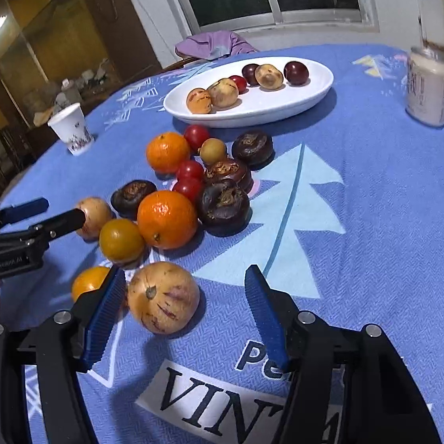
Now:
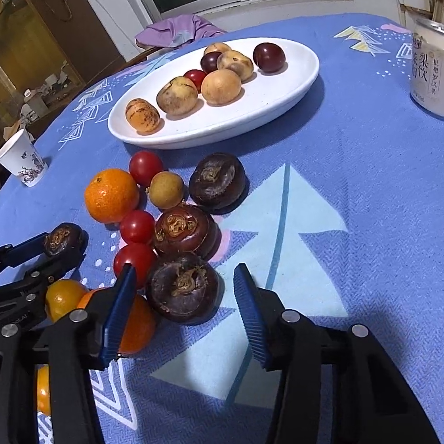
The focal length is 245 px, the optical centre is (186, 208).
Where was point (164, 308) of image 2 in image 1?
[210, 215]
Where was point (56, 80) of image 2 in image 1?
[92, 76]
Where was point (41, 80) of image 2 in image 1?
[78, 74]
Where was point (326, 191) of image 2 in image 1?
[330, 160]
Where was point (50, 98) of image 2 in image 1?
[85, 91]
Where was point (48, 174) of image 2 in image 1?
[96, 146]
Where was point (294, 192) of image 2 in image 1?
[307, 160]
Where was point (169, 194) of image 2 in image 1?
[217, 152]
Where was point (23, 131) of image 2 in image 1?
[78, 106]
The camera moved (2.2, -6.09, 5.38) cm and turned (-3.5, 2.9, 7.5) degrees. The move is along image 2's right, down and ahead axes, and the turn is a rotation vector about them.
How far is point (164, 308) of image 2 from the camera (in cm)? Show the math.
Match in image 1: (210, 215)
Lens distortion: too large to triangulate
Estimated depth ≈ 12.1 cm
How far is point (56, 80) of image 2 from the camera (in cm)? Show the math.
Match in image 1: (92, 76)
Lens distortion: too large to triangulate
Estimated depth ≈ 134.2 cm
